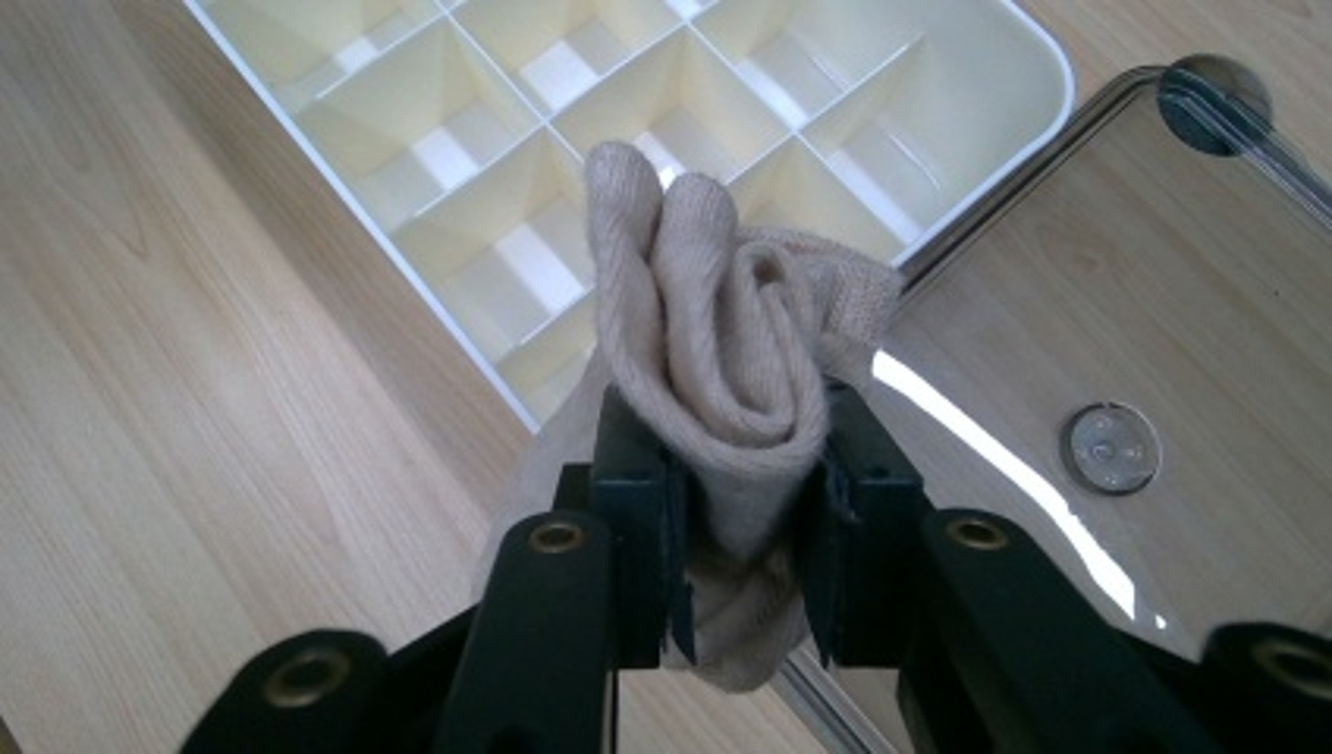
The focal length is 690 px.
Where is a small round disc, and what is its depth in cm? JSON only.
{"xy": [1116, 450], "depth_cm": 25.9}
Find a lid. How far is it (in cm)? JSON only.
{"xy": [1104, 391], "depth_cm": 26.5}
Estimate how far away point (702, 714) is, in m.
0.241
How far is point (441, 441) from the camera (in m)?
0.259
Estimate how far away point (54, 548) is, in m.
0.249
